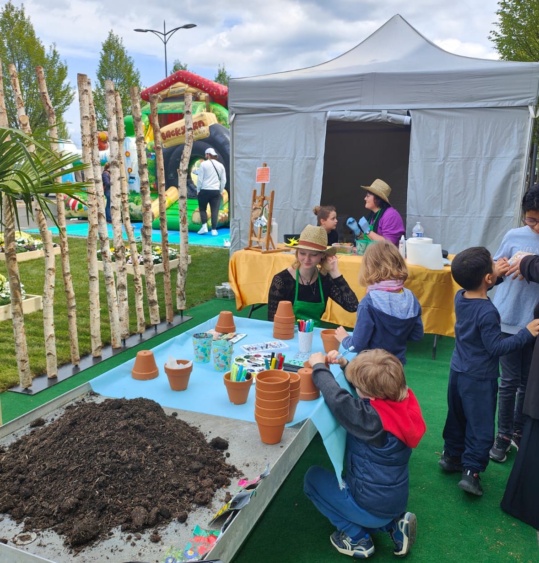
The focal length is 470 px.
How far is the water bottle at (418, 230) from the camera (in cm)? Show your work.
Edge pixels: (417, 221), (417, 237)
Actual size ≈ 19.2 cm
Apparent size = 237 - 221 = 16 px
Depth = focal length · actual size / apparent size = 470 · 19.2 / 16 = 564.0 cm
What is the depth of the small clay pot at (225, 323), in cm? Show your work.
Edge pixels: (225, 310), (225, 333)
Actual size ≈ 14.2 cm
Apparent size = 333 - 310 = 23 px
Depth = focal length · actual size / apparent size = 470 · 14.2 / 23 = 290.2 cm
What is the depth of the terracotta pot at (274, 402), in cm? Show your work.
Edge pixels: (255, 402), (288, 402)
Actual size ≈ 12.9 cm
Apparent size = 288 - 255 = 33 px
Depth = focal length · actual size / apparent size = 470 · 12.9 / 33 = 183.7 cm
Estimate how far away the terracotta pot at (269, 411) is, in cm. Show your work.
Edge pixels: (254, 410), (288, 411)
Actual size ≈ 12.8 cm
Apparent size = √((288 - 254)² + (411 - 410)²) = 34 px
Depth = focal length · actual size / apparent size = 470 · 12.8 / 34 = 176.9 cm
